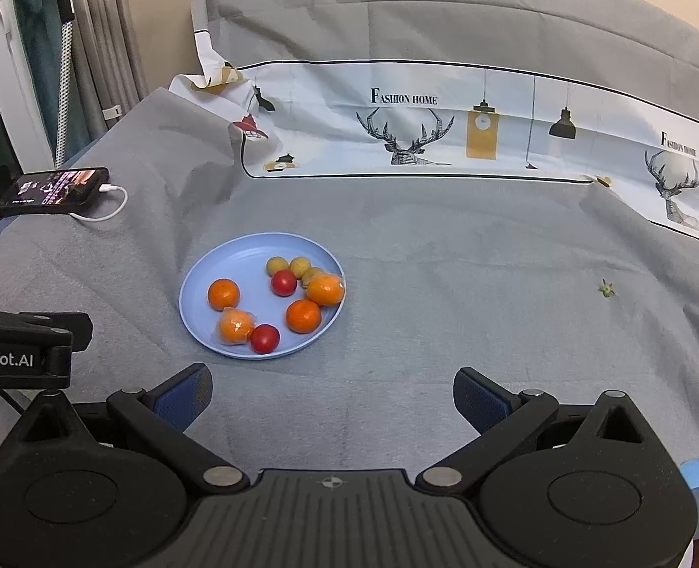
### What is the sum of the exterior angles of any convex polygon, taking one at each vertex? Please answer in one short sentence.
The exterior angles of any convex polygon sum to 360 degrees.

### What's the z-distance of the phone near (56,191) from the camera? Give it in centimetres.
The phone near (56,191) has a depth from the camera of 33.1 cm.

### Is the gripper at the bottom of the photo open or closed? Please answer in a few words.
The gripper is open.

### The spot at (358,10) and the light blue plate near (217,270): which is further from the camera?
Of the pair the spot at (358,10) and the light blue plate near (217,270), the one farther out is the spot at (358,10).

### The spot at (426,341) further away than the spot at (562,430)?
Yes

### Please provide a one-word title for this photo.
Produce

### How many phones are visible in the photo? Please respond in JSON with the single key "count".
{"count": 1}

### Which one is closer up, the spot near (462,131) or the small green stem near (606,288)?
Of the spot near (462,131) and the small green stem near (606,288), the lower depth value goes to the small green stem.

